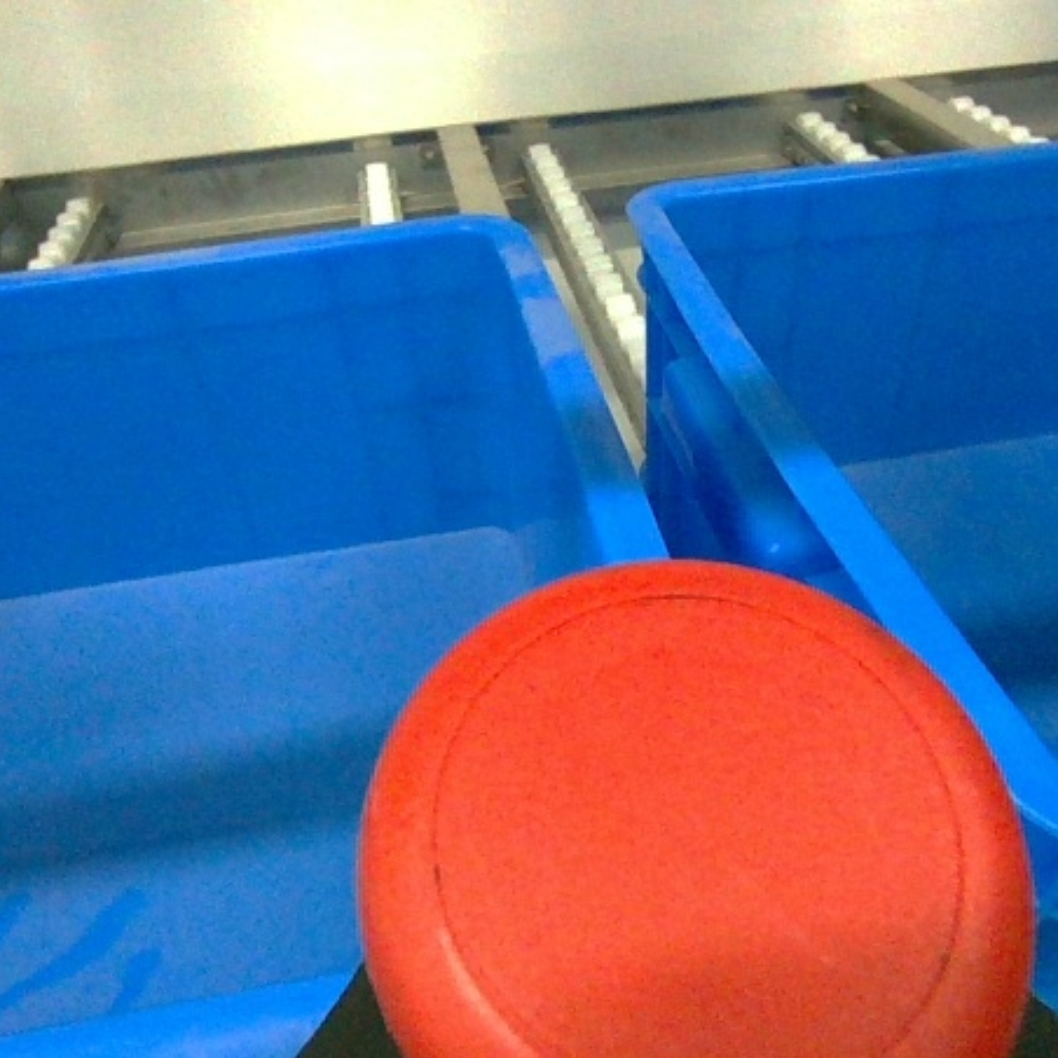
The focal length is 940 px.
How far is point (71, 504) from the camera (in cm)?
42.7
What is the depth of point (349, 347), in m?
0.398
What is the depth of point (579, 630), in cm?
6.9
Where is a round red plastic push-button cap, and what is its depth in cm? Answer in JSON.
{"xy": [694, 853], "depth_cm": 6.6}
